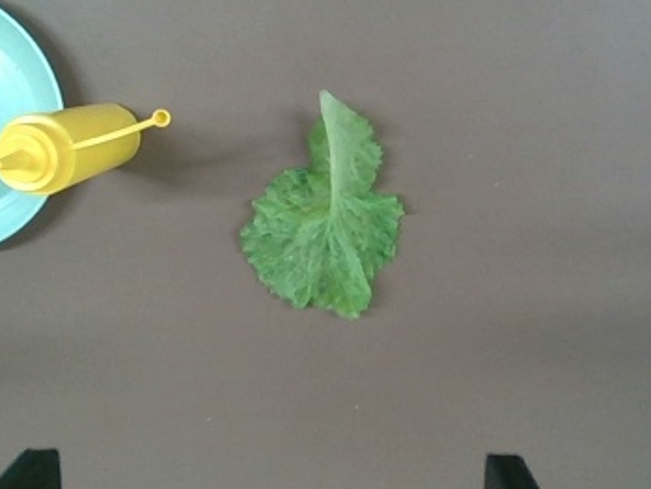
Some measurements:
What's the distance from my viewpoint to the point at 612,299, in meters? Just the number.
0.570
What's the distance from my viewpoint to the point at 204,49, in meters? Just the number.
0.530
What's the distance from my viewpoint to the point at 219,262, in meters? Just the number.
0.570
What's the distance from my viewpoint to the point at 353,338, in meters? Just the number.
0.583
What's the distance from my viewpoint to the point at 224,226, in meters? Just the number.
0.563
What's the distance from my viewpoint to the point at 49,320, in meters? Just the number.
0.584
